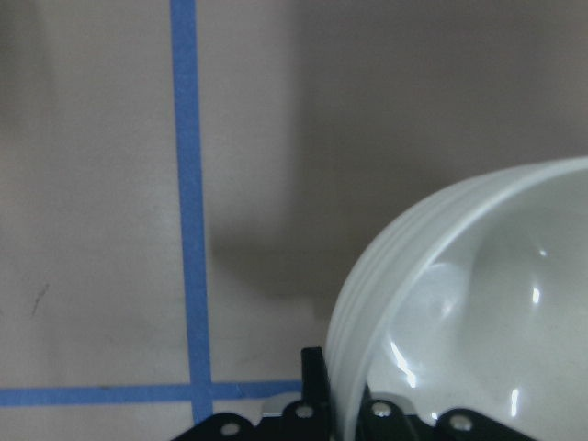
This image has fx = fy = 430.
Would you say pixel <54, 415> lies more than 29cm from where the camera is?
no
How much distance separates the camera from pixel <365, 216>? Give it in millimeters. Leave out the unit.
195
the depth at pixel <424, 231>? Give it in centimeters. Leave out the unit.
12.6
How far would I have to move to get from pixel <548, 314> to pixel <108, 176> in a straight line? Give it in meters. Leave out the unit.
0.209
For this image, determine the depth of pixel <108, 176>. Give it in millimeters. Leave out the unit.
183
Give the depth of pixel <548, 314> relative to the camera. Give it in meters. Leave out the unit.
0.200
